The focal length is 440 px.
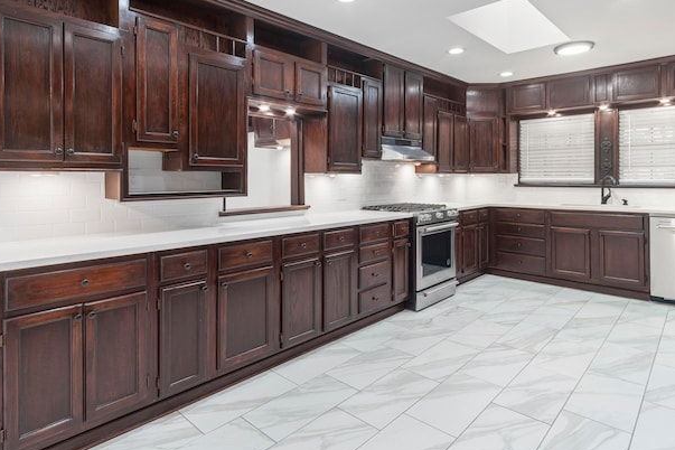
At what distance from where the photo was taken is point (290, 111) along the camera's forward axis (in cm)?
364

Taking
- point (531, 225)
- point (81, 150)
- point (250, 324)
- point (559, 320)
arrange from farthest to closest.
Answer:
point (531, 225) > point (559, 320) > point (250, 324) > point (81, 150)

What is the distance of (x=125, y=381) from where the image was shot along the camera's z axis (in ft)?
7.39

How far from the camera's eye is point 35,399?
1958 mm

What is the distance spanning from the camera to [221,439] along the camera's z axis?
2.21 metres

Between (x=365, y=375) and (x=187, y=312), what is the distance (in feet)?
4.02

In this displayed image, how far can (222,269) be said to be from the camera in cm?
264

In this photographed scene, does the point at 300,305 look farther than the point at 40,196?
Yes

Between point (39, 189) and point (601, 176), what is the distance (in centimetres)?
561

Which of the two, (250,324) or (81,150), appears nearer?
(81,150)

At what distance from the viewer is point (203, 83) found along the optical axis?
278cm

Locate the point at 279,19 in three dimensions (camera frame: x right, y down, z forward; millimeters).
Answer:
(-447, -1581, 3345)

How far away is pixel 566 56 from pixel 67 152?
4.55 m

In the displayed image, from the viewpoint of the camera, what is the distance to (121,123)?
7.92ft

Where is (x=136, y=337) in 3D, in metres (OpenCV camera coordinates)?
(-1.04, 0.58, 2.27)

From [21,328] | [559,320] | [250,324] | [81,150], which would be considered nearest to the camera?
[21,328]

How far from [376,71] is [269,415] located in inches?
132

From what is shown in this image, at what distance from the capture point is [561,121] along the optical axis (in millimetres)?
5583

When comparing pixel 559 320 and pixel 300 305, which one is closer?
pixel 300 305

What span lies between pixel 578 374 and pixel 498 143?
361 centimetres

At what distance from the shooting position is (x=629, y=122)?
506 cm

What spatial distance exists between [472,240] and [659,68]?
2.68m

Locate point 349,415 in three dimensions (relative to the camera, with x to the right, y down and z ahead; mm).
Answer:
(68, 1051, 2418)
